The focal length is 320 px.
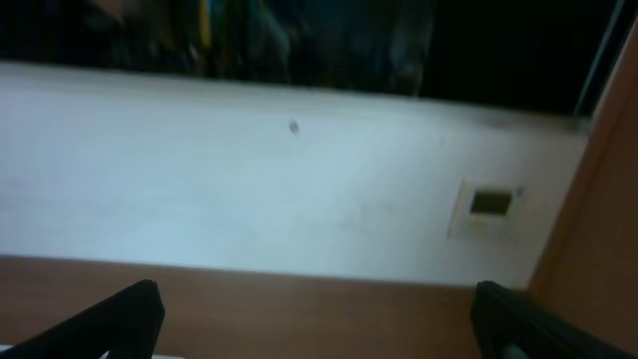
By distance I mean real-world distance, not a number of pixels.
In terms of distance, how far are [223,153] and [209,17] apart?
0.244 meters

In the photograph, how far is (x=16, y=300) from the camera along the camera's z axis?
58.2 cm

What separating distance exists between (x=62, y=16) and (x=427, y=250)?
83.1cm

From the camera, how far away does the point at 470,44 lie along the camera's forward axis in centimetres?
60.5

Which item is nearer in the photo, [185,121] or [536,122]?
[185,121]

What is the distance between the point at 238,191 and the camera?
2.114 feet

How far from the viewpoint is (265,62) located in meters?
0.608

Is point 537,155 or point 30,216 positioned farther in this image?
point 30,216

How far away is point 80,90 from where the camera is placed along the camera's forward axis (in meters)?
0.563

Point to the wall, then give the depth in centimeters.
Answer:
(249,179), 63.5 centimeters

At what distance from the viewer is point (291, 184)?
0.639m

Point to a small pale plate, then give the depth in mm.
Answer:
[489,204], 651 mm

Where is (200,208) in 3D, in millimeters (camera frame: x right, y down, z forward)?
(-235, 62, 659)

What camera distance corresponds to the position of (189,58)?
60.0 cm

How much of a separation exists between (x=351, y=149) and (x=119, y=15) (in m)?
0.481

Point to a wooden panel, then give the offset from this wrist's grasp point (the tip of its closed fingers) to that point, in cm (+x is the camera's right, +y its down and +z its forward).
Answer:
[610, 229], offset (51.5, 5.5, 46.5)

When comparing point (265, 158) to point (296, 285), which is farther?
point (296, 285)

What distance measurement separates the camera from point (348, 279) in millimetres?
723

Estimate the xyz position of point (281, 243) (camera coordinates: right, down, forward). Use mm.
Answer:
(-74, 140, 693)

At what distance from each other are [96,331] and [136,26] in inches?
25.89
